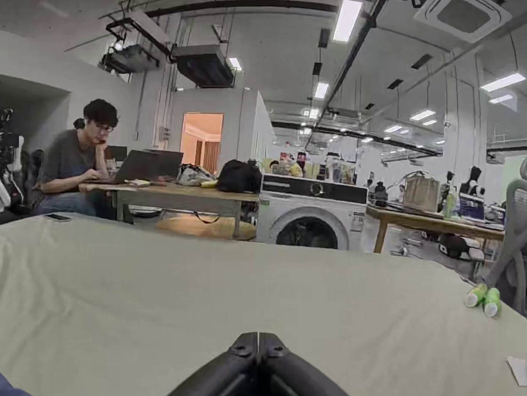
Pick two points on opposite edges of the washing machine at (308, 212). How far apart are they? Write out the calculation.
True span ≈ 58.3 cm
Endpoints: (259, 207), (364, 219)
Span in the image = √((364 − 259)² + (219 − 207)²) = 106 px
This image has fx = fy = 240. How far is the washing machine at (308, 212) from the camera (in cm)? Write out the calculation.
Distance = focal length × true span ÷ span in the image = 240 × 58.3 ÷ 106 = 132.0 cm
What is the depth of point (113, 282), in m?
0.490
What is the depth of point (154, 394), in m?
0.235
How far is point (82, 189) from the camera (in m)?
1.134
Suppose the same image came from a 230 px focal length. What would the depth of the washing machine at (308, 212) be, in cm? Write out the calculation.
Distance = focal length × true span ÷ span in the image = 230 × 58.3 ÷ 106 = 126.5 cm
